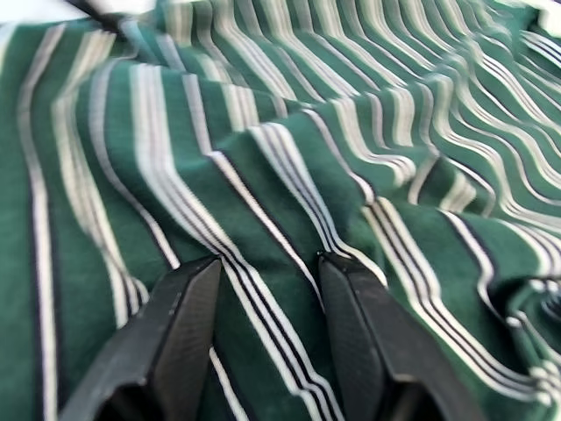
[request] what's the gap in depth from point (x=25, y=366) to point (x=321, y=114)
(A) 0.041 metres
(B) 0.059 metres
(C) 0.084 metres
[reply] A
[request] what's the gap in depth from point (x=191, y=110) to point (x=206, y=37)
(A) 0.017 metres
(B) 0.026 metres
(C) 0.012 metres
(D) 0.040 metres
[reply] D
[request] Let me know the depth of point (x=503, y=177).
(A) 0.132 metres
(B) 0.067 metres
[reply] A
